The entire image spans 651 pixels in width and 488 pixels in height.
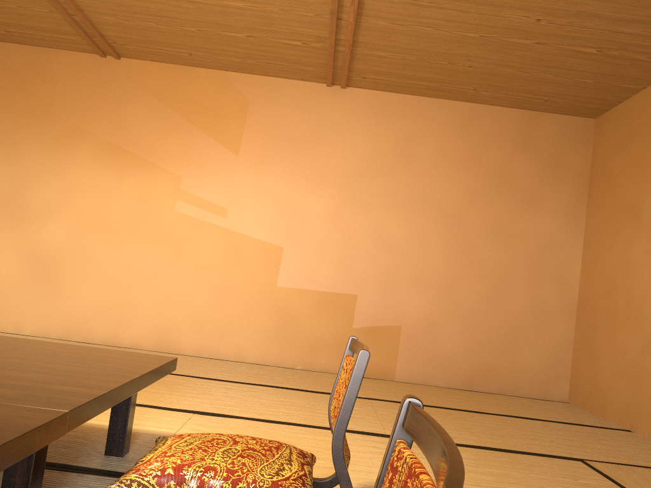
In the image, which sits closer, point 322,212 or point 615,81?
point 615,81

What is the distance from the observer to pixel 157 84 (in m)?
4.95

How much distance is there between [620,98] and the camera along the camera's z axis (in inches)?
177

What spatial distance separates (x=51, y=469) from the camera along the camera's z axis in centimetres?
185

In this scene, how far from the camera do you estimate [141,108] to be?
194 inches

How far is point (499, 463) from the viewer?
261 cm

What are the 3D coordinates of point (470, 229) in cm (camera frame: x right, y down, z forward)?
(127, -22, 492)

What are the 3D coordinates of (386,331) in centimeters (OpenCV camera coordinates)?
(53, 66, 485)

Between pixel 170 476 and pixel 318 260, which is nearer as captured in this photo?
pixel 170 476

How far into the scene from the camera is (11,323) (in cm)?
480

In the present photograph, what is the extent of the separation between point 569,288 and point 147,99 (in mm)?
4033

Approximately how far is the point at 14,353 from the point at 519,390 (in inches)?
161

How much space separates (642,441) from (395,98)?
3236mm

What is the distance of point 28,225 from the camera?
15.9 feet

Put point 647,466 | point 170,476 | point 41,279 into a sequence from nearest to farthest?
point 170,476 < point 647,466 < point 41,279

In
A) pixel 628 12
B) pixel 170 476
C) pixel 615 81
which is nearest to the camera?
pixel 170 476

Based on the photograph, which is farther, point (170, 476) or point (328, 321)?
point (328, 321)

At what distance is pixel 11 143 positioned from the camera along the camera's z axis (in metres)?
4.89

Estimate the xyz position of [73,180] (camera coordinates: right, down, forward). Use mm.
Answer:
(-2183, -646, 4882)

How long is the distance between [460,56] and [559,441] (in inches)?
106

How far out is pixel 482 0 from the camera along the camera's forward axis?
3314 millimetres

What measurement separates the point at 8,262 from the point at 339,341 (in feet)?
9.58

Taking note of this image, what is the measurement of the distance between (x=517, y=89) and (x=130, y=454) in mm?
3956
